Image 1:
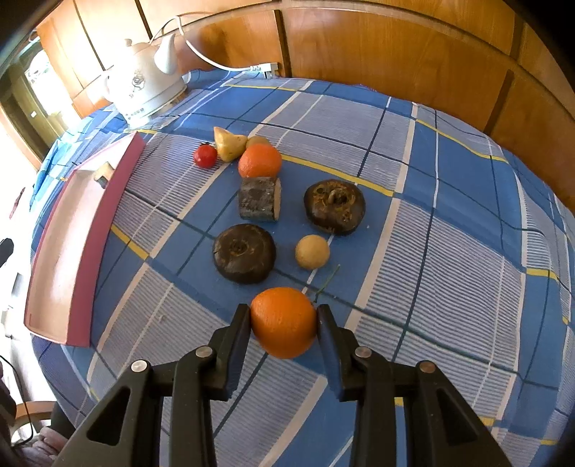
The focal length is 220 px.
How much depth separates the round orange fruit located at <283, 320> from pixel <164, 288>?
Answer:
approximately 2.2 in
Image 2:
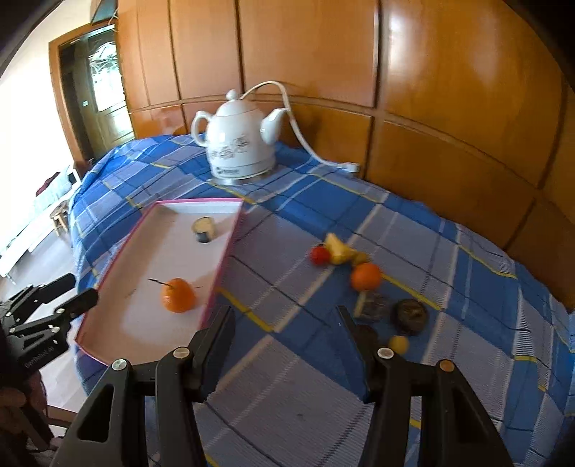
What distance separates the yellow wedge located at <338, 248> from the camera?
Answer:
approximately 11.2 in
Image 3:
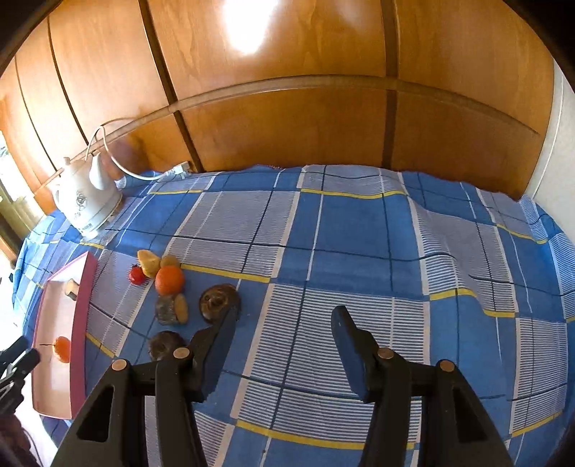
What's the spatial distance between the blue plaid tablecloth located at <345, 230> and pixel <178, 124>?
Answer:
approximately 15.0 in
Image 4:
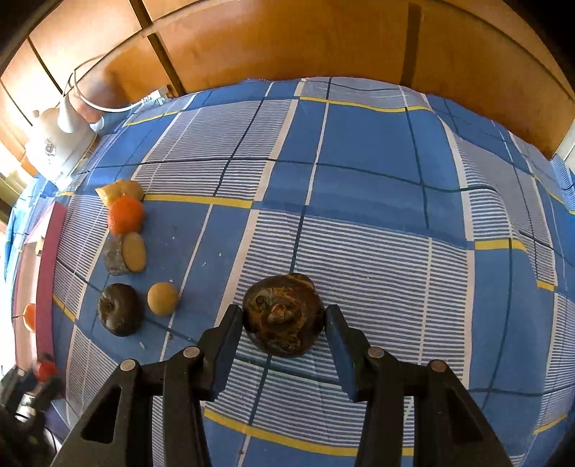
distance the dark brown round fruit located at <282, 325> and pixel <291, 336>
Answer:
approximately 0.3 in
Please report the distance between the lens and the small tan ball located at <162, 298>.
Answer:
approximately 5.2 in
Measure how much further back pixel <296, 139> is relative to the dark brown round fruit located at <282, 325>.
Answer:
approximately 3.1 in
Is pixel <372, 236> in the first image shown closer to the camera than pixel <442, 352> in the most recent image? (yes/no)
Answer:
no
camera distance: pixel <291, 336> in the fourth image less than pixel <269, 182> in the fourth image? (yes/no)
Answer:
yes
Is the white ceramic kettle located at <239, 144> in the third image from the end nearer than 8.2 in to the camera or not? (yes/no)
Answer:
no
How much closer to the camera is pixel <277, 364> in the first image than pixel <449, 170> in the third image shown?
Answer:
7.0 in
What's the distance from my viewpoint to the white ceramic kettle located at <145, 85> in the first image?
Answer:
approximately 9.9 in
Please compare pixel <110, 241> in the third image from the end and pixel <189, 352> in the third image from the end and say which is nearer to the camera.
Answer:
pixel <189, 352> in the third image from the end
